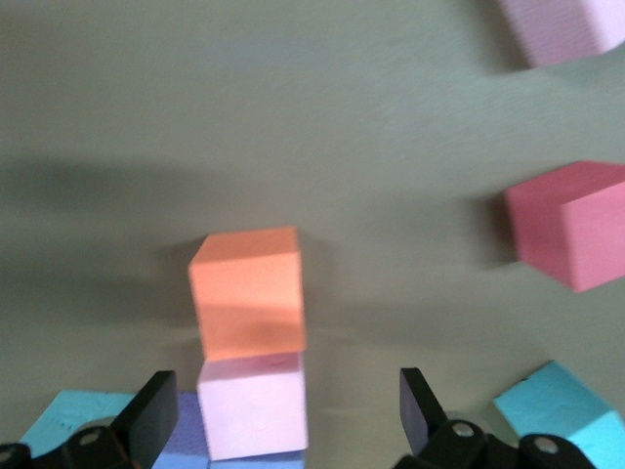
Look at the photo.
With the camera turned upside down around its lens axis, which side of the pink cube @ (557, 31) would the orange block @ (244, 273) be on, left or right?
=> right
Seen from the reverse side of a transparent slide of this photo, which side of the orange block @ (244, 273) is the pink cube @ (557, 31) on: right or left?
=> left
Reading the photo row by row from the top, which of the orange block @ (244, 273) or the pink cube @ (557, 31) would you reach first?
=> the pink cube
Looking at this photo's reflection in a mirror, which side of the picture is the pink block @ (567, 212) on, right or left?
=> left
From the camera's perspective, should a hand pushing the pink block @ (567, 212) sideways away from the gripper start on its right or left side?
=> left
